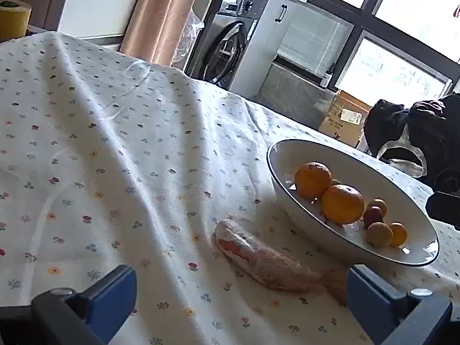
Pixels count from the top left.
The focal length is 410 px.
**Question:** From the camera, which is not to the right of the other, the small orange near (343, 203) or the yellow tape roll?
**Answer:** the yellow tape roll

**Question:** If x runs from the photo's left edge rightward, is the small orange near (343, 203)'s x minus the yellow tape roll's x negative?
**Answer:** no

